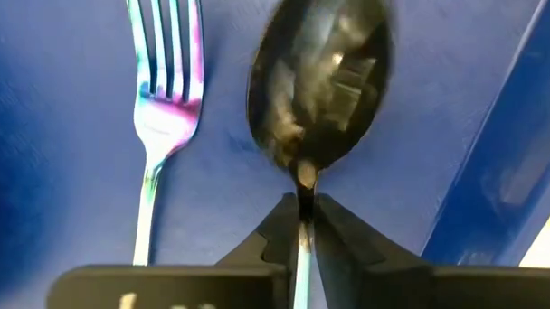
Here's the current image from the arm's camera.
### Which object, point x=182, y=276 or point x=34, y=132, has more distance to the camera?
Point x=34, y=132.

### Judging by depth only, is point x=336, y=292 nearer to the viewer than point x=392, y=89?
Yep.

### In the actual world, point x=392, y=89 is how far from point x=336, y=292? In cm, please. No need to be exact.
Roughly 7 centimetres.

